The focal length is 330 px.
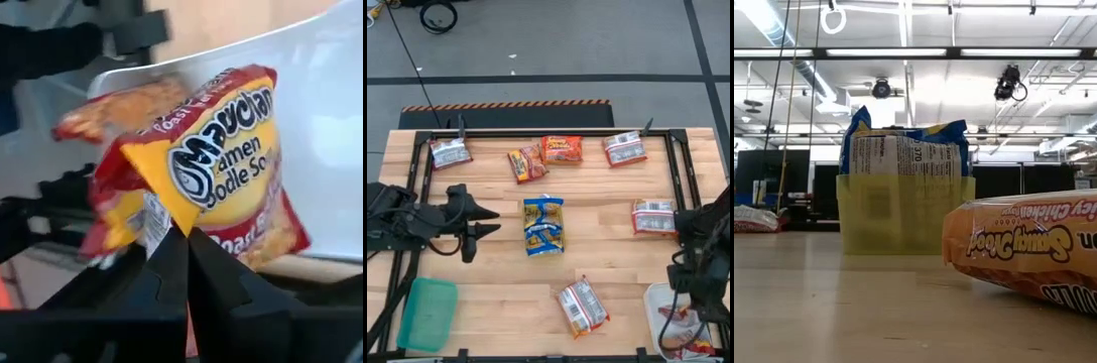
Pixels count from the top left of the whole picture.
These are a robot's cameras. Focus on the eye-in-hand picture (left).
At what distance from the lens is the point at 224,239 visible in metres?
0.118

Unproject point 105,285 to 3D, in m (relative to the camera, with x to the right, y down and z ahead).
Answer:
(-0.055, 0.074, 0.230)

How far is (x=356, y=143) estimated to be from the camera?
0.239 meters

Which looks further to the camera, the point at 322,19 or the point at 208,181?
the point at 322,19

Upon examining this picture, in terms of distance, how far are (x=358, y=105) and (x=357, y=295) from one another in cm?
12.5

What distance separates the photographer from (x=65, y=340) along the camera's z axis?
0.034 metres

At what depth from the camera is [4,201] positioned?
45.2cm

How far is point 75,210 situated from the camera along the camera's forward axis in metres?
0.379

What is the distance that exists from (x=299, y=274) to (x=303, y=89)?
0.157 m

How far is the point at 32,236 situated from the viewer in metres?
0.424

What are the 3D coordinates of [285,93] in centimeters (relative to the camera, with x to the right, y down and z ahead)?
(7.7, -6.6, 25.1)

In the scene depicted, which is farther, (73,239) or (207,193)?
(73,239)

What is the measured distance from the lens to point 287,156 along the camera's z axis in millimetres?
268

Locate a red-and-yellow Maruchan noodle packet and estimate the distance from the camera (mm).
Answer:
(225, 152), 118 mm

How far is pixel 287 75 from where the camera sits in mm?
247

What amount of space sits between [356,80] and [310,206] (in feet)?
0.324

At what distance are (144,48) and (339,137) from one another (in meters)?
0.174

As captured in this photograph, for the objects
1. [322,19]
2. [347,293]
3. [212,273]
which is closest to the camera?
[212,273]
